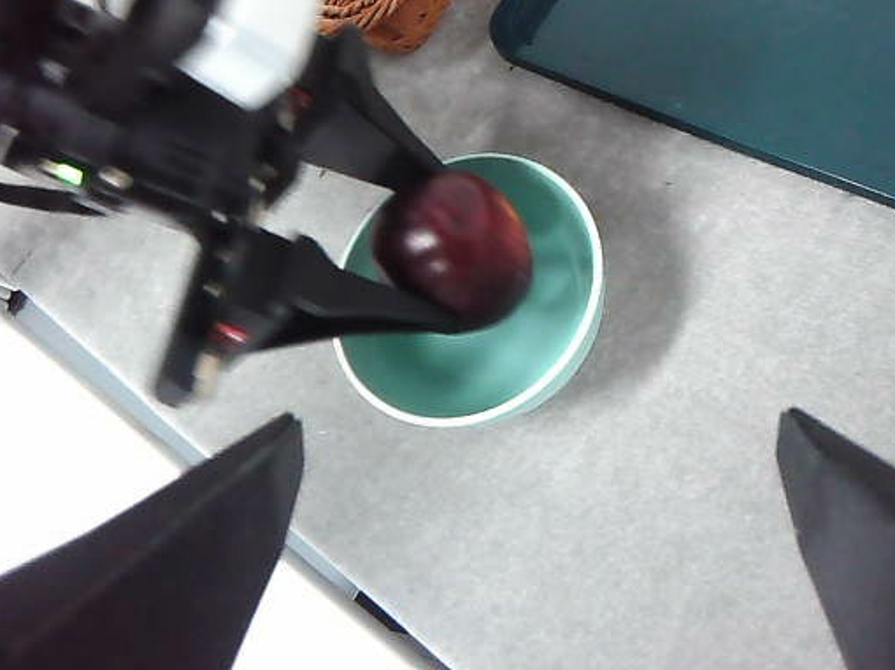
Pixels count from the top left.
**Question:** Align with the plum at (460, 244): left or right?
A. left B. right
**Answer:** A. left

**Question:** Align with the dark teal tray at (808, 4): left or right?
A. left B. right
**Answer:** B. right

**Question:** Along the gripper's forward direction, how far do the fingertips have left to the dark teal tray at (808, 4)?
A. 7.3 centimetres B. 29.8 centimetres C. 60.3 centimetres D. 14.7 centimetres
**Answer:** B. 29.8 centimetres

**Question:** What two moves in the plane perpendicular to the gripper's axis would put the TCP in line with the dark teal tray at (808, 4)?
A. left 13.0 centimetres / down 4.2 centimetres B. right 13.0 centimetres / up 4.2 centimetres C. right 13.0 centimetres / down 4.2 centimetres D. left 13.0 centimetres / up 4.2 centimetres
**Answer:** B. right 13.0 centimetres / up 4.2 centimetres

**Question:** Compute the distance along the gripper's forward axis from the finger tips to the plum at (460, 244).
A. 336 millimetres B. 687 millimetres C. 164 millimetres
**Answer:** C. 164 millimetres

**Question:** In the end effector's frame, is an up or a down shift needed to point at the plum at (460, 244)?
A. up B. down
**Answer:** B. down

